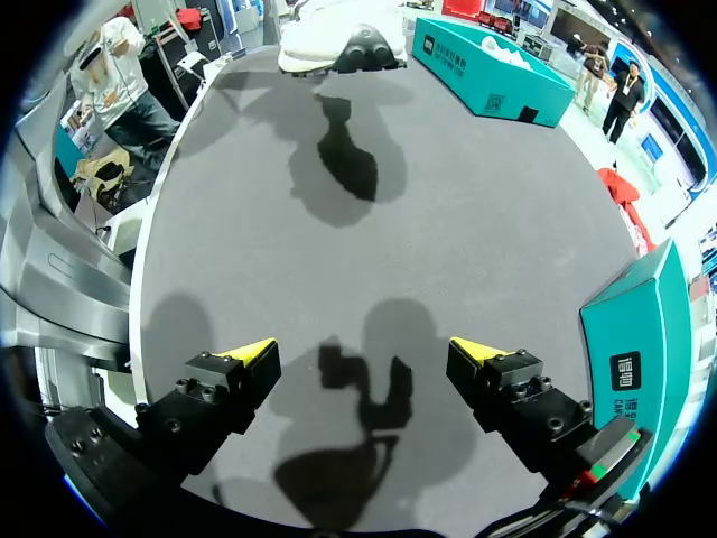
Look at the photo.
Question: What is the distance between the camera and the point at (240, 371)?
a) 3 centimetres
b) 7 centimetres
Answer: b) 7 centimetres

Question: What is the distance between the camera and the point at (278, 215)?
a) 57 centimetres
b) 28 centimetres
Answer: b) 28 centimetres

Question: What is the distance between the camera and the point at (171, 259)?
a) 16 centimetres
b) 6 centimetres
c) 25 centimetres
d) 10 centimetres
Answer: c) 25 centimetres

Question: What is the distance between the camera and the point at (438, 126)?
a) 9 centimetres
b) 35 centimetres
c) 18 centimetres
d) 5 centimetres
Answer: b) 35 centimetres

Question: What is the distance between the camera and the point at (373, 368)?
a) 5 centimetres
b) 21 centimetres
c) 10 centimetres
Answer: b) 21 centimetres

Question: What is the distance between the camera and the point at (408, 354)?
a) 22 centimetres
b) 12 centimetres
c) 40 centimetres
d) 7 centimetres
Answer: a) 22 centimetres

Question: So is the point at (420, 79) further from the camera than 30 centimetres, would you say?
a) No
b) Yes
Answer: b) Yes

